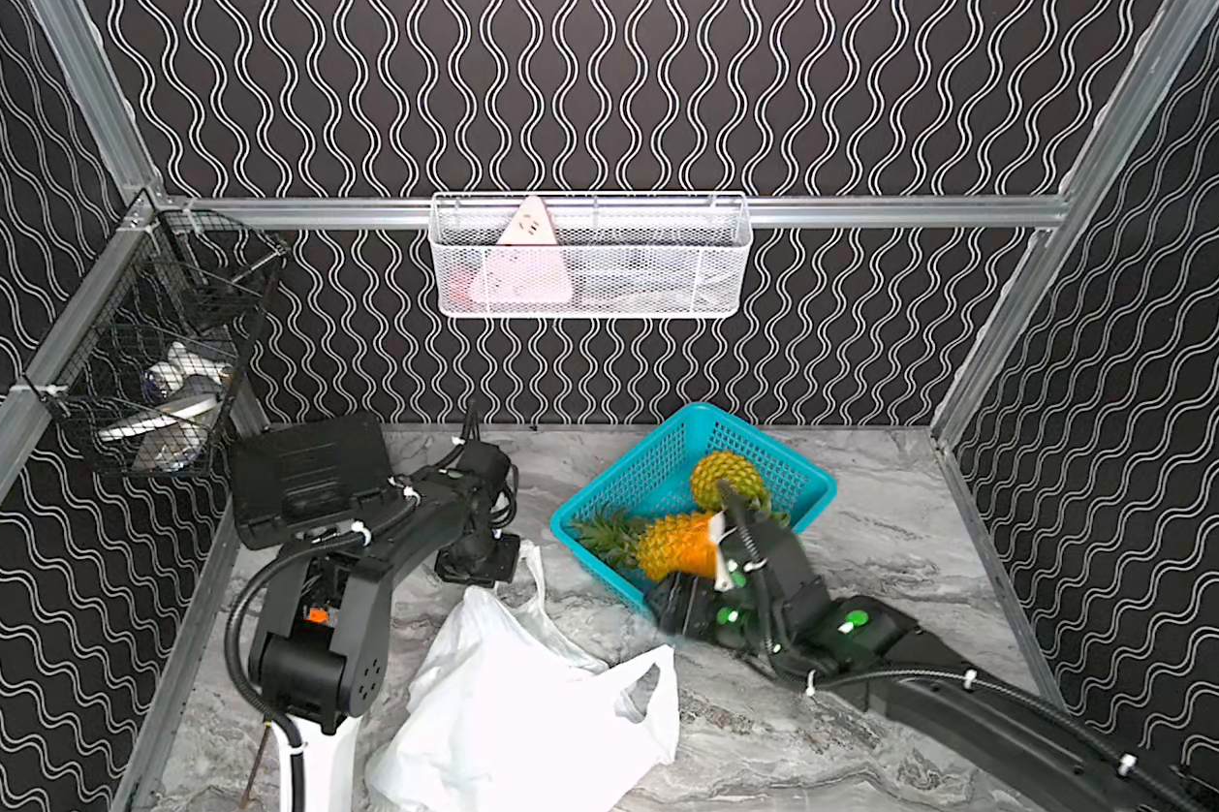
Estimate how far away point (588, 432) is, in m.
1.241
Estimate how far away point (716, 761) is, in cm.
88.4
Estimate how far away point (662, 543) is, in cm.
92.8
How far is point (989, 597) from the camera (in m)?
1.031
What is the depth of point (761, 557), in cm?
59.6
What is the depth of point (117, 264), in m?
0.851
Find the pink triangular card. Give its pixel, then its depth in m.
(527, 265), 0.905 m
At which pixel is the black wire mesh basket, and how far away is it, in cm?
(146, 377), 85.9 cm
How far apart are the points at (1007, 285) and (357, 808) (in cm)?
113.5
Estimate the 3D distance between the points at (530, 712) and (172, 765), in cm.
45.3
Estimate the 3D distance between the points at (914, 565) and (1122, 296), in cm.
42.2
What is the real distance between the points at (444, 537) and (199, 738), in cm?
45.6
